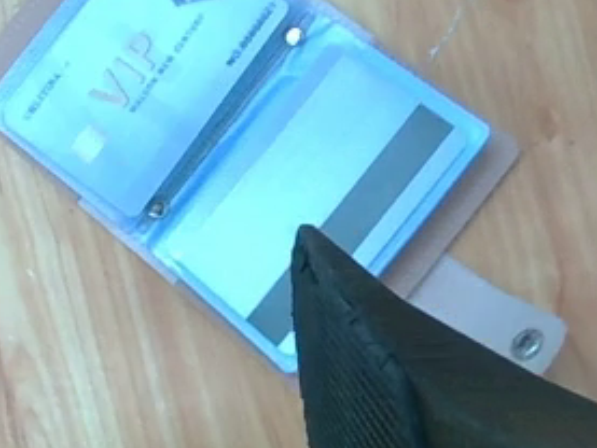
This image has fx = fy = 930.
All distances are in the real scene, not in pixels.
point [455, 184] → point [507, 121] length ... 1.1 inches.
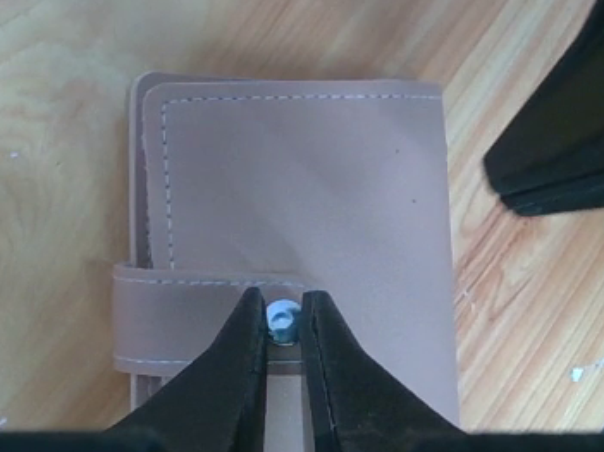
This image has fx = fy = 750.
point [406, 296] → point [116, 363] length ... 2.7 inches.
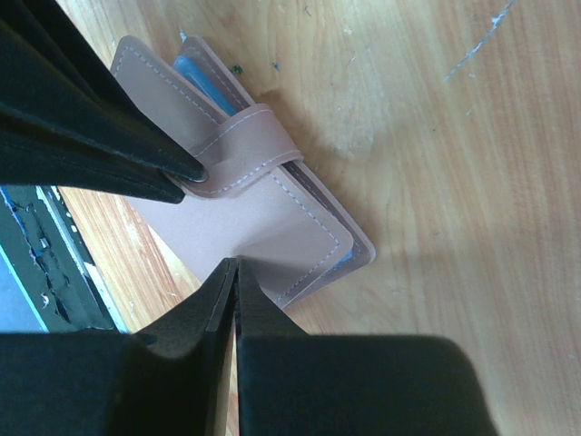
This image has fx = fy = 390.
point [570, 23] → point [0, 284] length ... 16.6 inches.
